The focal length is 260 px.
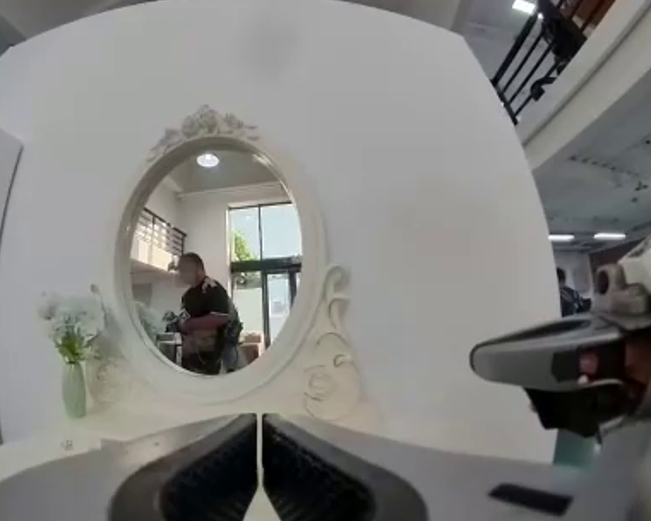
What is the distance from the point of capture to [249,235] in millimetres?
578

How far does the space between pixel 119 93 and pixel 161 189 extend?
53.4 centimetres

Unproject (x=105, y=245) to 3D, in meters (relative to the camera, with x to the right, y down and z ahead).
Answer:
(-0.542, -0.049, 0.495)

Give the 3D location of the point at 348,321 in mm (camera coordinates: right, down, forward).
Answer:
(52, 130, 555)

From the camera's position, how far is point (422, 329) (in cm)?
56.1

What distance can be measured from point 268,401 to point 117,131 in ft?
3.061

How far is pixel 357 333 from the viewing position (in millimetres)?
550

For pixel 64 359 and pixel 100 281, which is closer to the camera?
pixel 64 359

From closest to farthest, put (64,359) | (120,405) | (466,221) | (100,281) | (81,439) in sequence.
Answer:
1. (81,439)
2. (64,359)
3. (120,405)
4. (100,281)
5. (466,221)

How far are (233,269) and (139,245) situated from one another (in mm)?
285

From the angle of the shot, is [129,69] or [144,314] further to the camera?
[129,69]

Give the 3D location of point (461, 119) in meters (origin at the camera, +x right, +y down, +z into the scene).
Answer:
(0.412, -0.410, 0.710)

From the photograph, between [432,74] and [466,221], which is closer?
[466,221]

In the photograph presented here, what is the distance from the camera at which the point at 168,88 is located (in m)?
0.678

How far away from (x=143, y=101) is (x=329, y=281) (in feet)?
2.805

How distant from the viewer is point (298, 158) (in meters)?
0.634

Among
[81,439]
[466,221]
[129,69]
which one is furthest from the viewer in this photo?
[129,69]

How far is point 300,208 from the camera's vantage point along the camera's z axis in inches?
21.19

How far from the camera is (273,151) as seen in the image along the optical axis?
22.39 inches

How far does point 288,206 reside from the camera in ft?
1.909

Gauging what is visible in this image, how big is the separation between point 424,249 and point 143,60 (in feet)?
3.934

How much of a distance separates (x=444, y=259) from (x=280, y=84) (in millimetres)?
657

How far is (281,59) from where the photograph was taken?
724mm
